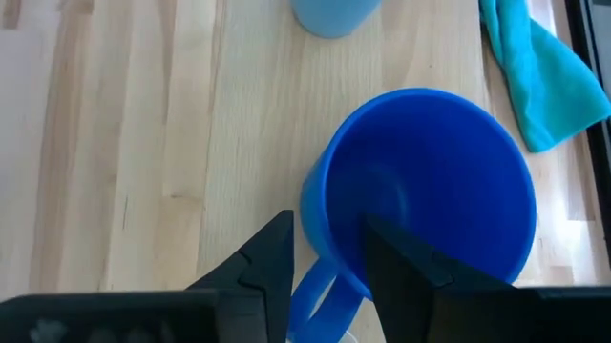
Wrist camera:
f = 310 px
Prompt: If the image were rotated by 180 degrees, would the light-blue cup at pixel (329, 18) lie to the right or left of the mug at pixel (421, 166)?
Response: right

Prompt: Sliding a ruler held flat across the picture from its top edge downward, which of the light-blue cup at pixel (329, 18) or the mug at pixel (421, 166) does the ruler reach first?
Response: the light-blue cup

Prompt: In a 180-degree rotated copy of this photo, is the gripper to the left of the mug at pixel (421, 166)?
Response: no

